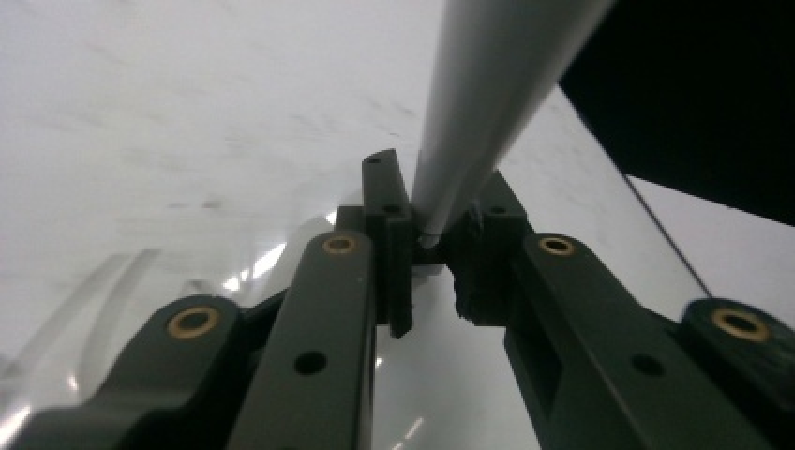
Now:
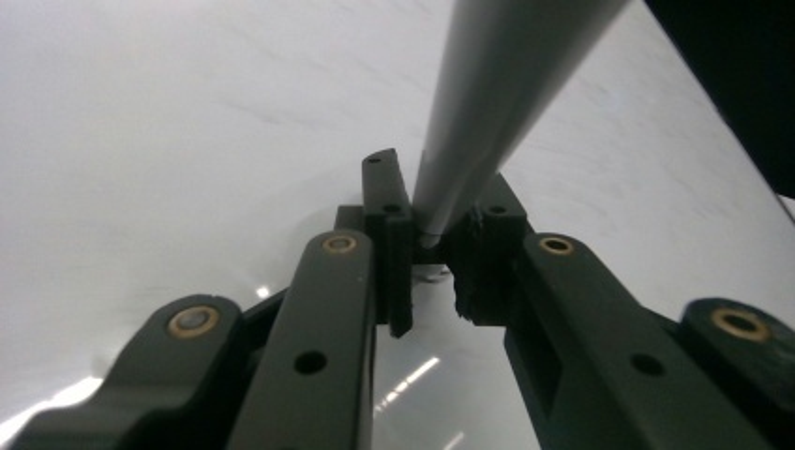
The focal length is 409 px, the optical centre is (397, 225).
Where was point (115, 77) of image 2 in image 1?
out of view
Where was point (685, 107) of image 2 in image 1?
[537, 120]
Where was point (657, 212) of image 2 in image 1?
hidden
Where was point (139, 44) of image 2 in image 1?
out of view
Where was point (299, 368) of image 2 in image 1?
on the gripper
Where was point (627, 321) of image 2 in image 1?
on the gripper
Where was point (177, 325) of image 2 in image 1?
on the gripper
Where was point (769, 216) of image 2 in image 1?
[646, 246]
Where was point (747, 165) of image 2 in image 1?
[619, 184]
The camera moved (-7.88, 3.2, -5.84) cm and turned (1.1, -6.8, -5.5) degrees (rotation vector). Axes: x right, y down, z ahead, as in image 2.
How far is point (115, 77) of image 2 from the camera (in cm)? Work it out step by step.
Same point in image 1: out of view, so can't triangulate
Estimated depth ≈ 10.2 cm
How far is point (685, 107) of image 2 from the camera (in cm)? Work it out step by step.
Same point in image 1: (537, 120)
Lens distortion: small
With the camera's turn undone = (537, 120) rotated by (-1.1, 6.8, 5.5) degrees = (603, 140)
Disparity in x = 603 - 685 = -82 px
Pixels from centre = 603 - 397 = 206 px
Depth = (focal length · move right - pixels from centre · move ahead) / disparity = (409 · (-7.88) - 206 · (-5.84)) / (-82) = (-3222.92 - (-1203.04)) / (-82) = -2019.88 / (-82) = 24.6 cm
